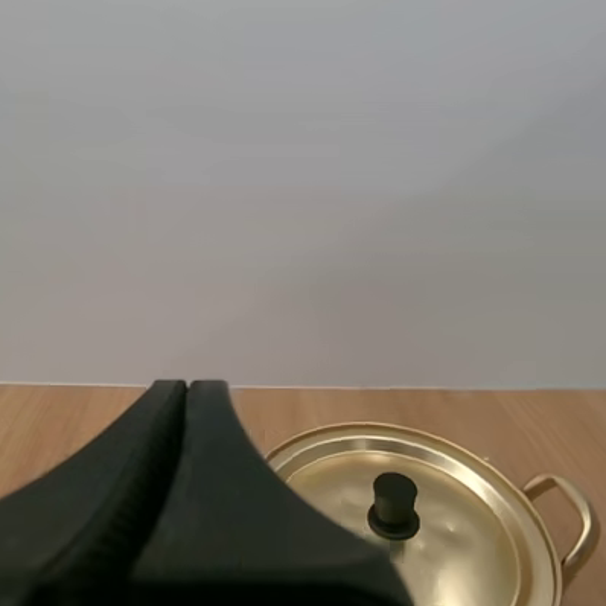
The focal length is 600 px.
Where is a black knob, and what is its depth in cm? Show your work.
Position in the image: (393, 518)
Opposite edges: (394, 472), (394, 539)
Size in pixels = 539 − 472 = 67 px
Real size ≈ 3.4 cm
Distance = focal length × real size ÷ size in pixels = 600 × 3.4 ÷ 67 = 30.4 cm
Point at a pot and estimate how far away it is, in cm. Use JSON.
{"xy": [465, 536], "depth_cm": 31.6}
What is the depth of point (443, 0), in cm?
43.3
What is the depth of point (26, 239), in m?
0.51
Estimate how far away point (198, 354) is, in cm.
55.0
